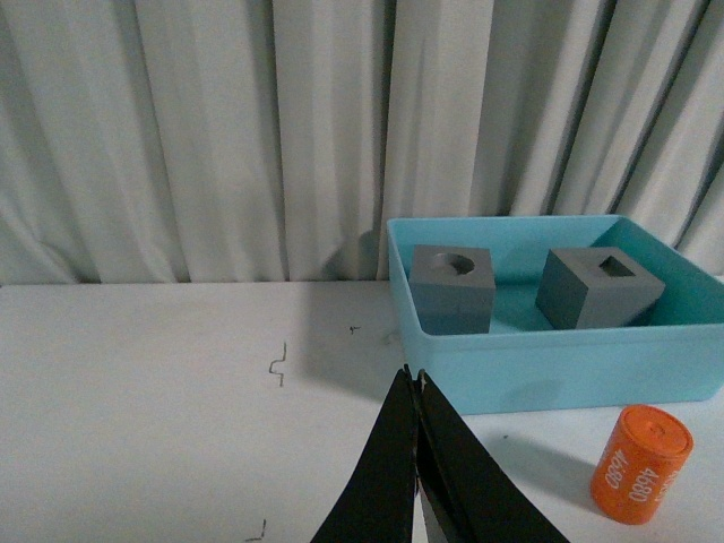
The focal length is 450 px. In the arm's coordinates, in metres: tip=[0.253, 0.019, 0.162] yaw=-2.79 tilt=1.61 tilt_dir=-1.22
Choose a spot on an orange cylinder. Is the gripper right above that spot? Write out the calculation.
Orange cylinder: at (649, 446)
Spot straight below the gripper: below the picture
Offset right in the picture ~ 0.193 m
Offset up in the picture ~ 0.137 m
Picture right, in the arm's axes = (cos(yaw), sin(yaw)) = (cos(-2.79), sin(-2.79)) = (-0.939, -0.344)
Picture up, in the arm's axes = (-sin(yaw), cos(yaw)) = (0.344, -0.939)
Move = offset right * picture right + offset up * picture up = 0.193 * (-0.939, -0.344) + 0.137 * (0.344, -0.939) = (-0.134, -0.195) m
Goal = tip + move = (0.253, 0.019) + (-0.134, -0.195) = (0.119, -0.176) m
Distance to move = sqrt((-0.134)**2 + (-0.195)**2) = 0.237 m
Lined up (within 0.02 m)? 0.237 >= 0.02, so no
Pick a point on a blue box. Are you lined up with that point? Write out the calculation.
Blue box: at (524, 367)
Spot straight below the gripper: below the picture
Offset right in the picture ~ 0.138 m
Offset up in the picture ~ 0.232 m
Picture right, in the arm's axes = (cos(yaw), sin(yaw)) = (cos(-2.79), sin(-2.79)) = (-0.939, -0.344)
Picture up, in the arm's axes = (-sin(yaw), cos(yaw)) = (0.344, -0.939)
Move = offset right * picture right + offset up * picture up = 0.138 * (-0.939, -0.344) + 0.232 * (0.344, -0.939) = (-0.050, -0.265) m
Goal = tip + move = (0.253, 0.019) + (-0.050, -0.265) = (0.203, -0.246) m
Distance to move = sqrt((-0.050)**2 + (-0.265)**2) = 0.270 m
Lined up (within 0.02 m)? 0.270 >= 0.02, so no
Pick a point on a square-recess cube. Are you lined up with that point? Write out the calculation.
Square-recess cube: at (594, 287)
Spot straight below the gripper: below the picture
Offset right in the picture ~ 0.238 m
Offset up in the picture ~ 0.329 m
Picture right, in the arm's axes = (cos(yaw), sin(yaw)) = (cos(-2.79), sin(-2.79)) = (-0.939, -0.344)
Picture up, in the arm's axes = (-sin(yaw), cos(yaw)) = (0.344, -0.939)
Move = offset right * picture right + offset up * picture up = 0.238 * (-0.939, -0.344) + 0.329 * (0.344, -0.939) = (-0.110, -0.391) m
Goal = tip + move = (0.253, 0.019) + (-0.110, -0.391) = (0.143, -0.372) m
Distance to move = sqrt((-0.110)**2 + (-0.391)**2) = 0.406 m
Lined up (within 0.02 m)? 0.406 >= 0.02, so no
